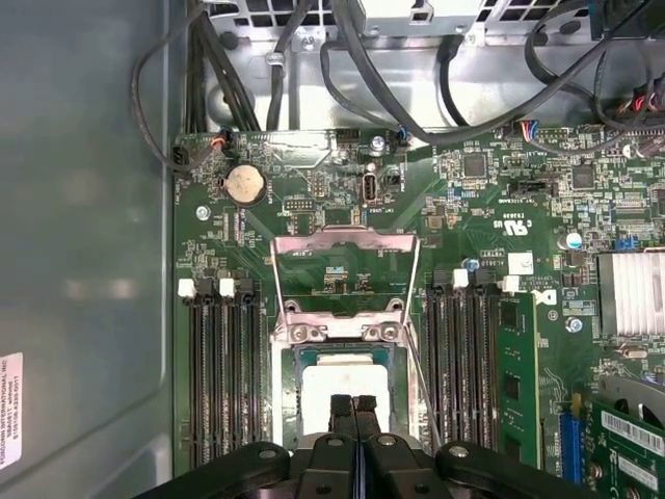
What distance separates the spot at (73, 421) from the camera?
roughly 13.9 cm
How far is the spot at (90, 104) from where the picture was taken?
roughly 15.2 cm
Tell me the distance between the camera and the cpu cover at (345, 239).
roughly 21.4 cm
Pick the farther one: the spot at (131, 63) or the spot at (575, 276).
the spot at (575, 276)
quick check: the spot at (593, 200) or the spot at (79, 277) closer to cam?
the spot at (79, 277)
